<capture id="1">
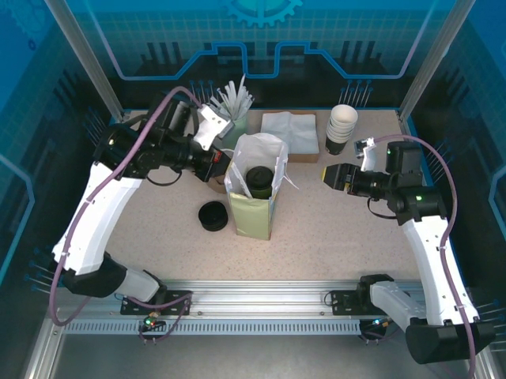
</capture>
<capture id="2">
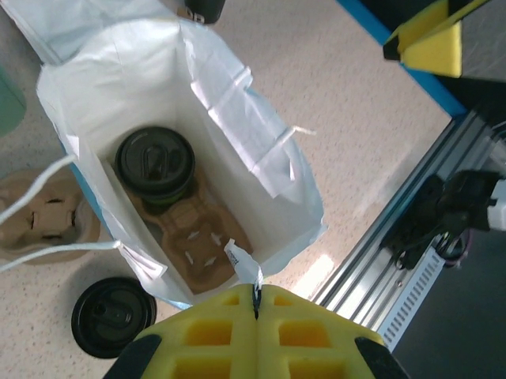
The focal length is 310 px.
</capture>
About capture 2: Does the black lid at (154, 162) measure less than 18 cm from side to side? Yep
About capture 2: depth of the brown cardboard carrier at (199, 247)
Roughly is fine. That's 43 cm.
